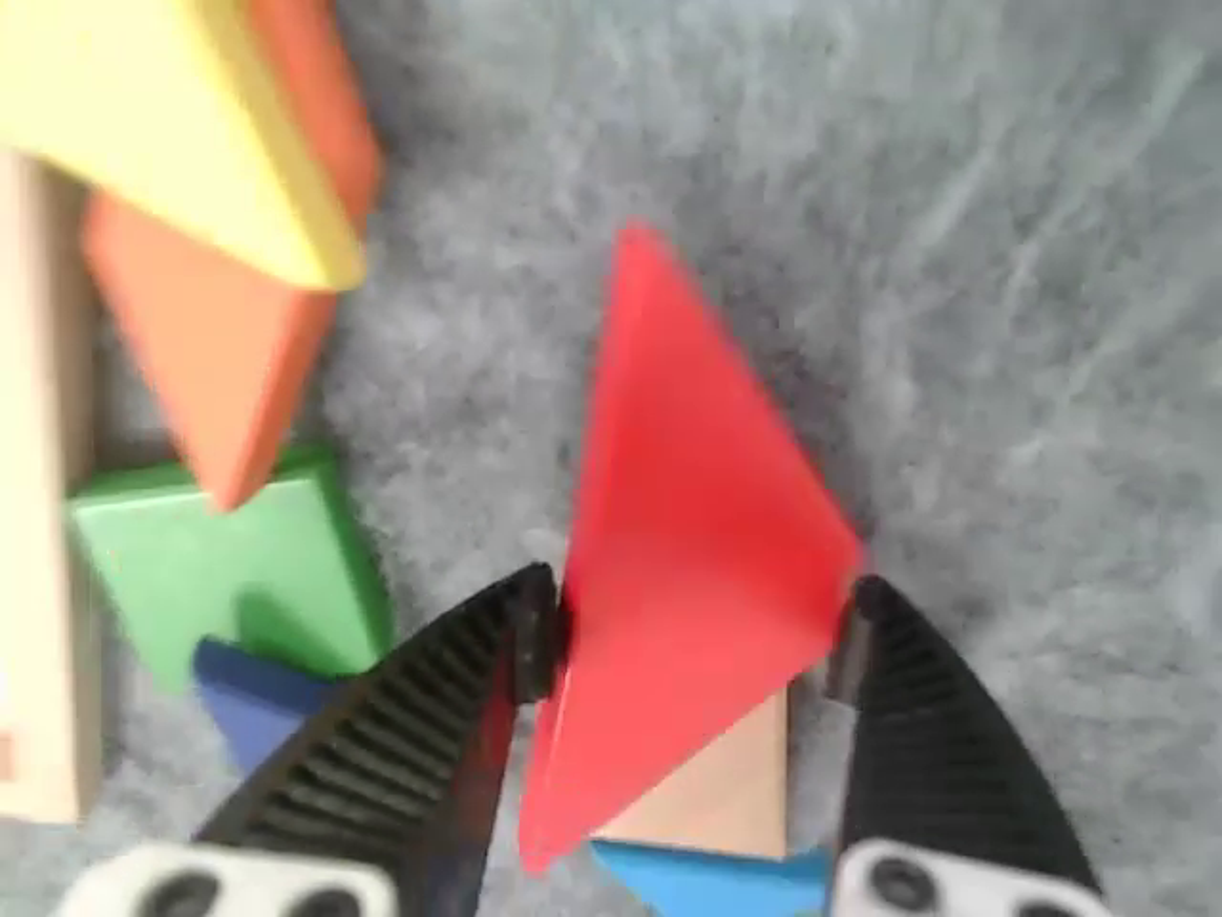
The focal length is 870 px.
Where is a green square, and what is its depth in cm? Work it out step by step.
Pixel: (273, 577)
Edges: (105, 589), (368, 555)
Size in the image = sqrt((368 - 105)^2 + (589 - 555)^2) = 265 px
Real size ≈ 3.7 cm
Distance = focal length * real size / size in the image = 870 * 3.7 / 265 = 12.1 cm
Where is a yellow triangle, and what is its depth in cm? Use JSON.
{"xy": [146, 96], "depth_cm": 8.4}
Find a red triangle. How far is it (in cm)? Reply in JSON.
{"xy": [715, 558], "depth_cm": 11.1}
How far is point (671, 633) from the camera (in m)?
0.117
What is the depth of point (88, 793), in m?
0.153
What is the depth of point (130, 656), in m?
0.145
